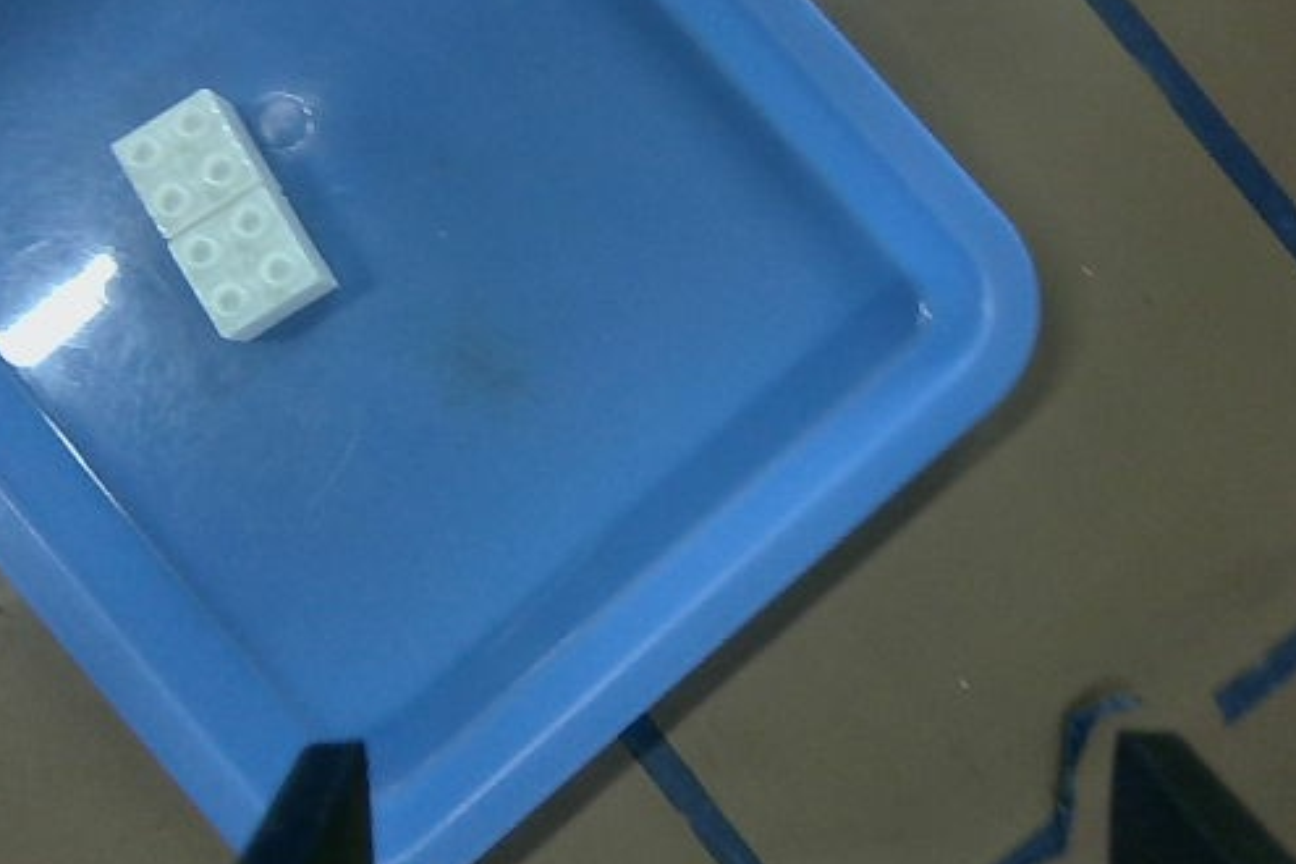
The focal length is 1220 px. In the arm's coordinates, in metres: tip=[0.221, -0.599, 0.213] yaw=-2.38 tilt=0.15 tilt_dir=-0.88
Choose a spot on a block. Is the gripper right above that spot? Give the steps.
Block: at (252, 265)
Going straight down, the gripper lands at: (680, 546)
Gap right in the image ≈ -0.127 m
Gap up in the image ≈ 0.087 m
Image right, in the arm's axes = (cos(yaw), sin(yaw)) = (cos(-2.38), sin(-2.38)) = (-0.724, -0.690)
Image up, in the arm's axes = (-sin(yaw), cos(yaw)) = (0.690, -0.724)
Move = gap right · image right + gap up · image up = -0.127 · (-0.724, -0.690) + 0.087 · (0.690, -0.724) = (0.152, 0.025) m
New position = tip + move = (0.221, -0.599) + (0.152, 0.025) = (0.373, -0.574) m
Length of the move = √(0.152² + 0.025²) = 0.154 m
Lined up (within 0.02 m)? 0.154 ≥ 0.02, so no
